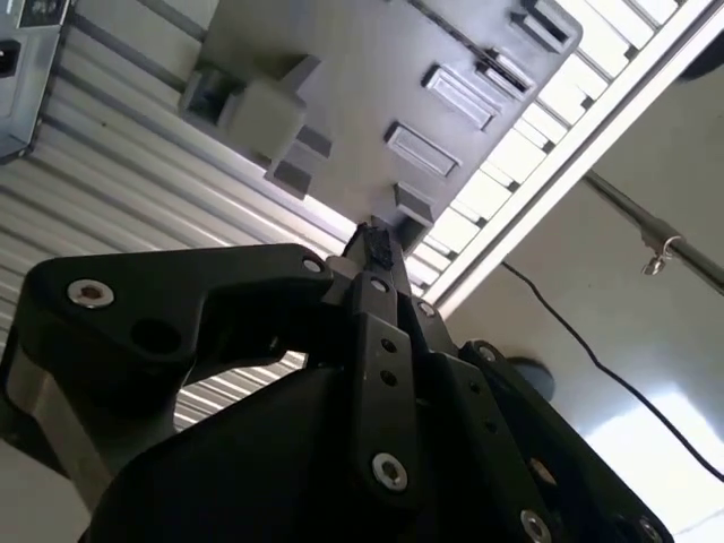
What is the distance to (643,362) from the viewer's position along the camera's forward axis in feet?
5.08

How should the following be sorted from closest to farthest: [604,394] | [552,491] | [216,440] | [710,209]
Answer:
1. [216,440]
2. [552,491]
3. [710,209]
4. [604,394]

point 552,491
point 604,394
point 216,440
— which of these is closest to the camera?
point 216,440

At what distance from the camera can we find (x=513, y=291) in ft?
4.55

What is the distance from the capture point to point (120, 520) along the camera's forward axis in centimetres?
5.0

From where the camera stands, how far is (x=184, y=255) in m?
0.09

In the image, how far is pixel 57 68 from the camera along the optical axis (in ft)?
1.05

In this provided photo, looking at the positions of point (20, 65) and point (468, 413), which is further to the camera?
point (20, 65)

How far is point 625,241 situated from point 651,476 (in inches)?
48.67

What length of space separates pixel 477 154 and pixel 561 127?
6.7 centimetres

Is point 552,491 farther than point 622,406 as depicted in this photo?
No

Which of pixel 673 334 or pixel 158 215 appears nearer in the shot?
pixel 158 215

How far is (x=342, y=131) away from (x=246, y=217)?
0.370ft

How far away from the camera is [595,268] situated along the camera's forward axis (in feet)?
4.41

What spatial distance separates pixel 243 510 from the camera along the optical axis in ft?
0.18

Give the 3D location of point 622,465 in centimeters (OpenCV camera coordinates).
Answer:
(109.6, 81.6, 185.3)

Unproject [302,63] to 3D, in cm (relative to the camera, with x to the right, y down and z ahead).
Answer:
(-3.9, -13.8, 29.7)

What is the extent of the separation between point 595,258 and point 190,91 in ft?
4.33

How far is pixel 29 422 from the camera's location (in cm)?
7.6

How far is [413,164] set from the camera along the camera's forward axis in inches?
13.70

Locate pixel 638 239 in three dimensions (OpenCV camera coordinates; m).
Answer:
(0.810, -0.091, 1.293)

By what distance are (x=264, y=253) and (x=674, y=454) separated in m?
2.29

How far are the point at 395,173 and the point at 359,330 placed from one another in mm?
276
